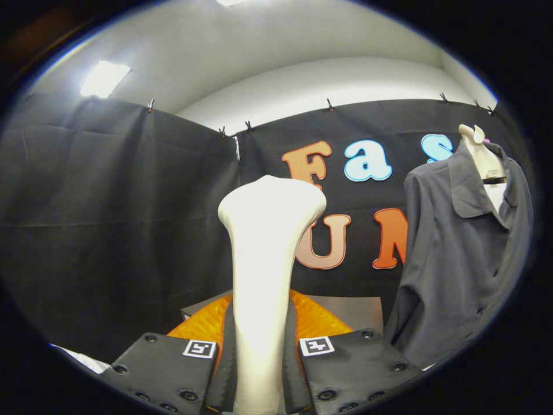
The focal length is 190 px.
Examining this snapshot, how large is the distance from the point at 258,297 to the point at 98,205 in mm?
669

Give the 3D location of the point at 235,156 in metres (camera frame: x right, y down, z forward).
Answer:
(-0.266, -0.394, 1.202)

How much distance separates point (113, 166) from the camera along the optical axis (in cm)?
48.7

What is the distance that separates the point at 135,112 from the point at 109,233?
614 mm

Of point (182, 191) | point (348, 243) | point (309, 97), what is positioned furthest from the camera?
point (309, 97)

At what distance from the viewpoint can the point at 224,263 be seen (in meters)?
0.92

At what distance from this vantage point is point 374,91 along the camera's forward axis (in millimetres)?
1082

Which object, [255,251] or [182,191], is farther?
[182,191]

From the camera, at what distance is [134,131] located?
1.865ft

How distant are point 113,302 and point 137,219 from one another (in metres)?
0.38

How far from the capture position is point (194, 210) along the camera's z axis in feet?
2.72

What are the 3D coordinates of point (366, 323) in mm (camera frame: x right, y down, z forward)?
(226, 315, 335)

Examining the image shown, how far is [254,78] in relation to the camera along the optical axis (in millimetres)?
1645

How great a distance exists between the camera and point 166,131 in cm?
73.5

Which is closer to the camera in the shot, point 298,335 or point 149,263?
point 298,335

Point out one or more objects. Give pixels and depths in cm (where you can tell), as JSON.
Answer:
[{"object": "dark grey collared shirt", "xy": [462, 254]}, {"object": "pale mannequin bust", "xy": [483, 155]}, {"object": "white garment steamer", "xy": [263, 271], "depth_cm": 11.1}]

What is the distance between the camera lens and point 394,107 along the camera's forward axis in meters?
0.74

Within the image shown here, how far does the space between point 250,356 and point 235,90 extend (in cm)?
238.2
